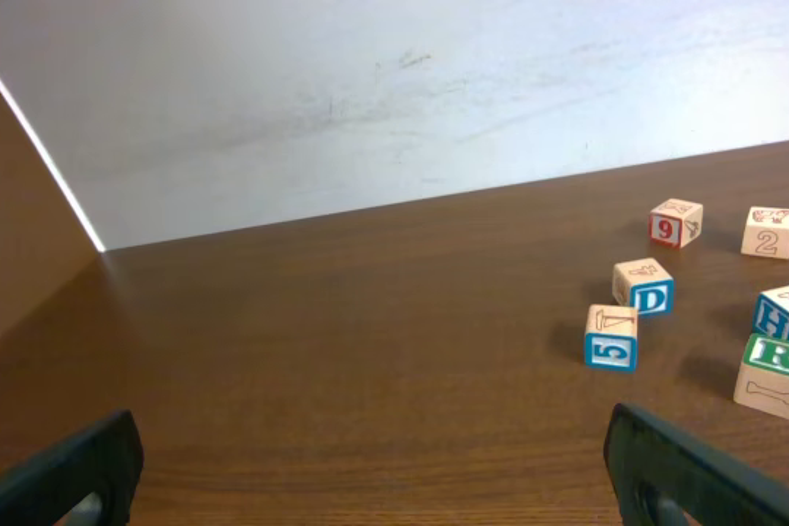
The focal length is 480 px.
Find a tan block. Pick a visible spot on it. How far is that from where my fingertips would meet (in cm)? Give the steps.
Where the fingertips would meet: at (372, 432), depth ≈ 9.5 cm
Tan block: at (770, 234), depth ≈ 36.2 cm
Ahead = object depth - fingertip depth = 36.2 - 9.5 = 26.7 cm
Right of the fingertips ≈ 30.5 cm
Down from the fingertips ≈ -5.7 cm
Straight-line distance = √(ahead² + right² + down²) = √(26.7² + 30.5² + (-5.7)²) = 40.9 cm
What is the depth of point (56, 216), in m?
0.660
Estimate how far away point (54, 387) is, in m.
0.440
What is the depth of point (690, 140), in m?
0.550
